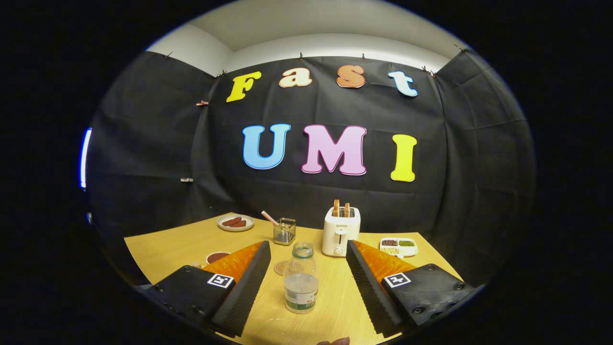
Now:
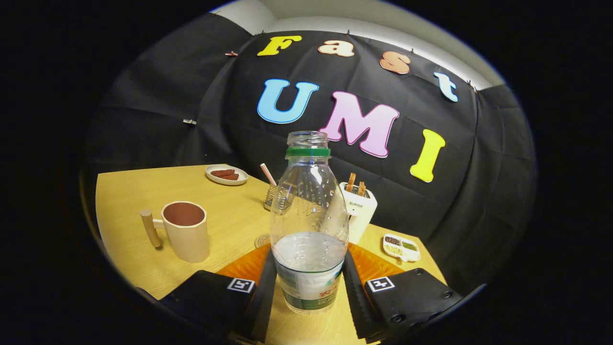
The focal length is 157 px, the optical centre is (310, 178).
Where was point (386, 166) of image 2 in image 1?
[368, 180]
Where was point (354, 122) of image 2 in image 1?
[329, 151]
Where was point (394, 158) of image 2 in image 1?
[373, 171]
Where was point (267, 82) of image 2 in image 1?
[244, 131]
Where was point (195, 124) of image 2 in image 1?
[192, 181]
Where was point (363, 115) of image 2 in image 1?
[335, 142]
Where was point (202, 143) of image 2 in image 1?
[205, 198]
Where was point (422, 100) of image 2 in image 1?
[383, 109]
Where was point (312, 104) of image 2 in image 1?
[290, 144]
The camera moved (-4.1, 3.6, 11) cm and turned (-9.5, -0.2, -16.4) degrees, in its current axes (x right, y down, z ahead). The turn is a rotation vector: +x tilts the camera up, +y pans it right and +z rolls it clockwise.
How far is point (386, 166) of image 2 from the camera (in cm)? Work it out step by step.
Match in image 1: (368, 180)
Lens distortion: too large to triangulate
Depth ≈ 65.5 cm
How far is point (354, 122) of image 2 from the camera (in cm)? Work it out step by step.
Match in image 1: (329, 151)
Lens distortion: too large to triangulate
Depth ≈ 66.3 cm
